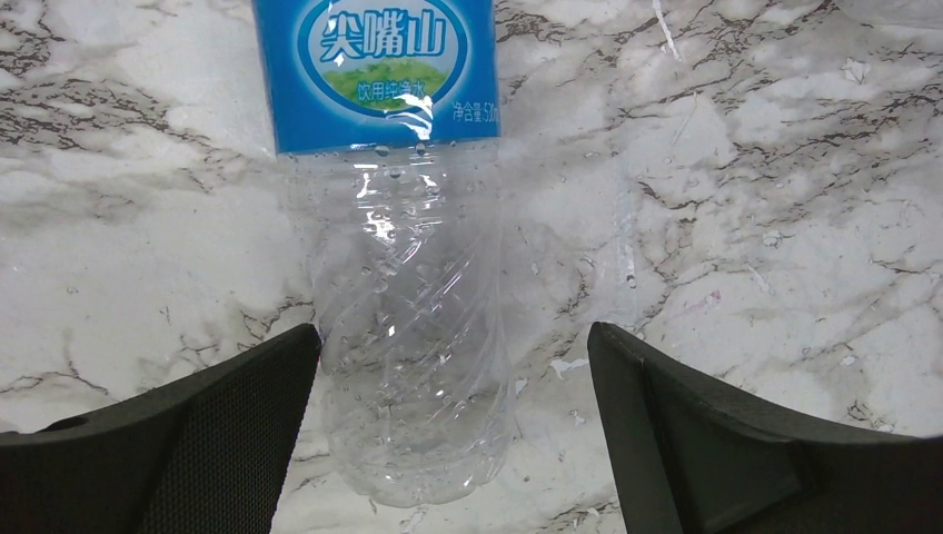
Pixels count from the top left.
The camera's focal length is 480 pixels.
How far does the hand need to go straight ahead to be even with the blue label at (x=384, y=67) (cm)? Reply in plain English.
Looks like 2.3 cm.
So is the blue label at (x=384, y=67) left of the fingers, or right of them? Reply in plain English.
Hmm, left.
